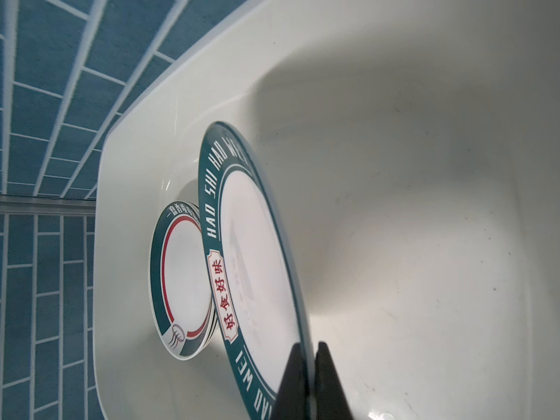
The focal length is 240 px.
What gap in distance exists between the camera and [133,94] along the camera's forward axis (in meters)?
0.306

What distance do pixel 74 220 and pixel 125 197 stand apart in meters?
0.414

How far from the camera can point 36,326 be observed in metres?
0.566

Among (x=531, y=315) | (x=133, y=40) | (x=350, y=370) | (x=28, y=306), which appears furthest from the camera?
(x=28, y=306)

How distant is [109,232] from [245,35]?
32.0 cm

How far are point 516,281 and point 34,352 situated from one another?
818 millimetres

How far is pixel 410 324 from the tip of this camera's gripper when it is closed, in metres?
0.087

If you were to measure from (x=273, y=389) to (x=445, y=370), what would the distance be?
3.98 inches

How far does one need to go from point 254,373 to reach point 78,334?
65.7 cm

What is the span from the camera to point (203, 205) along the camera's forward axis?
0.678 feet

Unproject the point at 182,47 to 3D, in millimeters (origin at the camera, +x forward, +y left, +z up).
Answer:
(246, 92, 146)

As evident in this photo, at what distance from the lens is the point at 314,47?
5.45 inches

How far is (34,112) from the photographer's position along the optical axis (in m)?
0.323

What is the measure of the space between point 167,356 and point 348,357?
287 millimetres

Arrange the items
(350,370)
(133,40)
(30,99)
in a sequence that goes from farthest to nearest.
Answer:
1. (30,99)
2. (133,40)
3. (350,370)

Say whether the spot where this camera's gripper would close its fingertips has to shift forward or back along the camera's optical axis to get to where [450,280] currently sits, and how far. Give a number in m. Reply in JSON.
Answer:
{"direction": "forward", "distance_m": 0.032}

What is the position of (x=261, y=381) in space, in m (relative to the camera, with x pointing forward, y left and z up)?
(0.151, 0.011, -0.104)

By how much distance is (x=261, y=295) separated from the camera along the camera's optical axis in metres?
0.160

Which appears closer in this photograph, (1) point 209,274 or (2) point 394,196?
(2) point 394,196

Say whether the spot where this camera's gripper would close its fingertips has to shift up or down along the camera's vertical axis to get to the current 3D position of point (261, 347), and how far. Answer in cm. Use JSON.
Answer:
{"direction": "down", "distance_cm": 3.3}

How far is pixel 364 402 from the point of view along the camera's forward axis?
0.159 meters

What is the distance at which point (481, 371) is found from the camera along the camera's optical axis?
0.367ft

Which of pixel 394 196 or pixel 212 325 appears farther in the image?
pixel 212 325

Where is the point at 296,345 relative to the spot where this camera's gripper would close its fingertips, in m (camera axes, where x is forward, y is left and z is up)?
(-0.002, 0.003, 0.005)

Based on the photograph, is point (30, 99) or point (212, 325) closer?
point (212, 325)

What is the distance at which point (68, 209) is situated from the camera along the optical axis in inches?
24.81

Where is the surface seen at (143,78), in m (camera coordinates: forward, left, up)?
(0.283, 0.146, 0.134)
